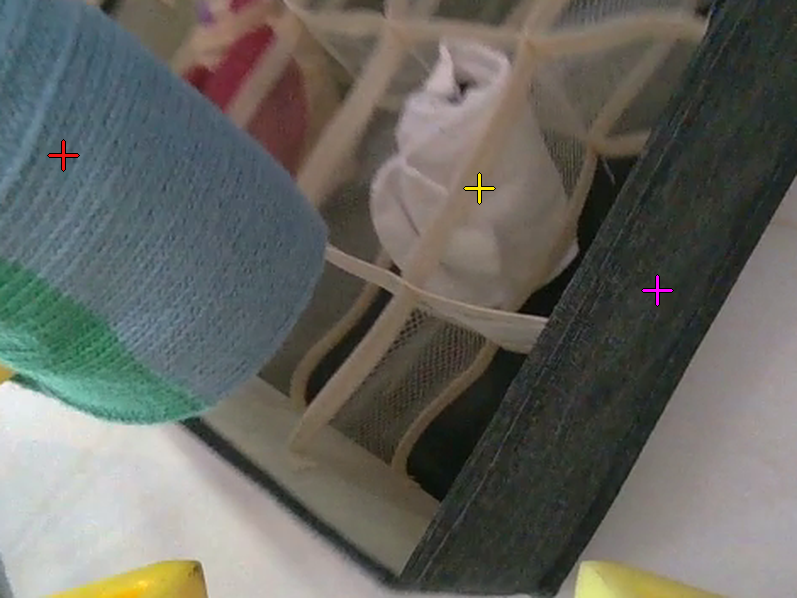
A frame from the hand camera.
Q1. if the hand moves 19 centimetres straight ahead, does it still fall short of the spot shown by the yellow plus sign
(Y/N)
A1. N

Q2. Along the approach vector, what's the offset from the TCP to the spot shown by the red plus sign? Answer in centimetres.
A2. 1.7 centimetres from the fingertips.

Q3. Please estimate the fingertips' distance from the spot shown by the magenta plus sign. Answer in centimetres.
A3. About 12.5 centimetres straight-line.

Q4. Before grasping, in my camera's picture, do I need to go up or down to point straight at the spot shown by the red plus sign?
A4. Go up to aim at the spot shown by the red plus sign.

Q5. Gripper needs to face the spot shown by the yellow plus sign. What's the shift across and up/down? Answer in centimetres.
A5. Move 2.9 centimetres to the right and 2.4 centimetres up to align with the spot shown by the yellow plus sign.

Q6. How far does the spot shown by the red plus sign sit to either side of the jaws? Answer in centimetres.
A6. From here, 4.2 centimetres to the left.

